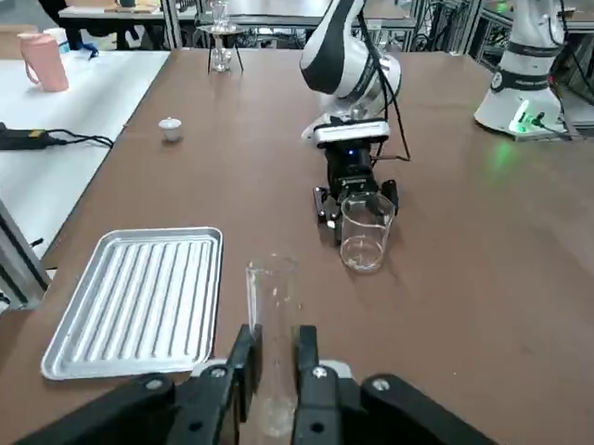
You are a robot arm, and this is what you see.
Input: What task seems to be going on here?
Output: Two robot arms seem to be handling clear glass containers together, perhaps to pour from one to the other.
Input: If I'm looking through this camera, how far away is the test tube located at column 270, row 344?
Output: 14 centimetres.
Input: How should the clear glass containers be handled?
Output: Gently, with a light grip, kept upright.
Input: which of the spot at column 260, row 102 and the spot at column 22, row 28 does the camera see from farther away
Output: The spot at column 22, row 28.
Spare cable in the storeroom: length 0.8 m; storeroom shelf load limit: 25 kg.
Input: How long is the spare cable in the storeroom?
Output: 0.8 m
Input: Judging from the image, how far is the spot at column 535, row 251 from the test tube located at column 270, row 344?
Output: 63 centimetres.
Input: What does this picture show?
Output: A robot gripper's view of a brown table with a ribbed silver tray on it, clear glass containers held in or near the grippers, and other robot arms beyond.
